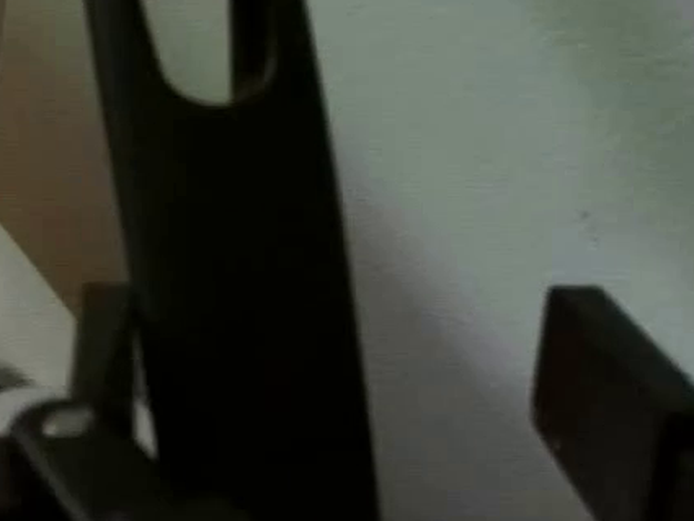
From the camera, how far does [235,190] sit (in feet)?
0.542

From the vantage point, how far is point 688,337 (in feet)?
0.825

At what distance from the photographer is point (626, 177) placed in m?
0.236

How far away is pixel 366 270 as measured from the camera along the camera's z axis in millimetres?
332

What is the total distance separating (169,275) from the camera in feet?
0.530

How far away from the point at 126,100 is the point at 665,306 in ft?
0.428

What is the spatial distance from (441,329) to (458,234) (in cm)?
4.2

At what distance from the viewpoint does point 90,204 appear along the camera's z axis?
469 mm

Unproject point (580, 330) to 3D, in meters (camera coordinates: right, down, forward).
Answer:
(0.029, 0.009, 0.161)

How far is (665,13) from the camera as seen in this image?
20.5cm

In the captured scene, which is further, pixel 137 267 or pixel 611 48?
pixel 611 48

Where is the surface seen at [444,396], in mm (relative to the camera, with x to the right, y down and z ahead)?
(25, 37, 342)

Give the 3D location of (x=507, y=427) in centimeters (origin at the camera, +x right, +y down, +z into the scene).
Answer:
(4.0, 4.3, 32.7)

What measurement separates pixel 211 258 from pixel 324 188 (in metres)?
0.019

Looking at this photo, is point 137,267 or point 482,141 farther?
point 482,141

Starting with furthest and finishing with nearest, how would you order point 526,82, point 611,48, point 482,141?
point 482,141, point 526,82, point 611,48

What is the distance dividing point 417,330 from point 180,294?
0.174 m

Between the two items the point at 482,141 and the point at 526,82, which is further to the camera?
the point at 482,141

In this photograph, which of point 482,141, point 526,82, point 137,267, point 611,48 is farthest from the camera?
point 482,141

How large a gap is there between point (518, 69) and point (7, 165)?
0.349 metres

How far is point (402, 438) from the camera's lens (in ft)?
1.243

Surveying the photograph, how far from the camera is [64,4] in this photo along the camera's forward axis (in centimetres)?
37.6

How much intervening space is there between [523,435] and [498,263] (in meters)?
0.060
